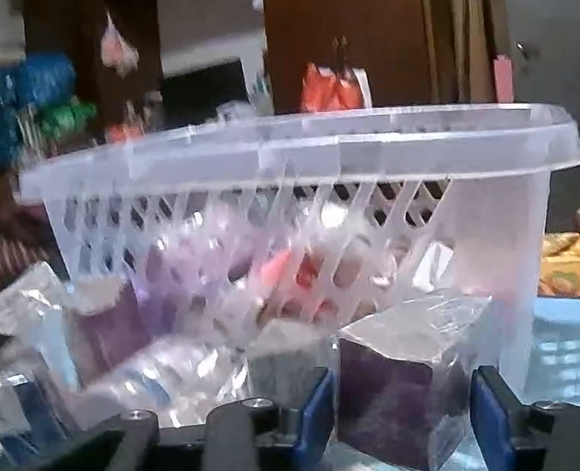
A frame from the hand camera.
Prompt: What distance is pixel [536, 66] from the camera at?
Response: approximately 231 cm

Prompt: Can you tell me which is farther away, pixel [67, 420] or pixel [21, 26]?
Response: pixel [21, 26]

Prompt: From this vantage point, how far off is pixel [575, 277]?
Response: approximately 92 cm

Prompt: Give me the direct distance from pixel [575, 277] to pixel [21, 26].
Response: approximately 395 cm

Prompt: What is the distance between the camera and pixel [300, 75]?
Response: approximately 253 cm

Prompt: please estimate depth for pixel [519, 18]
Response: approximately 228 cm

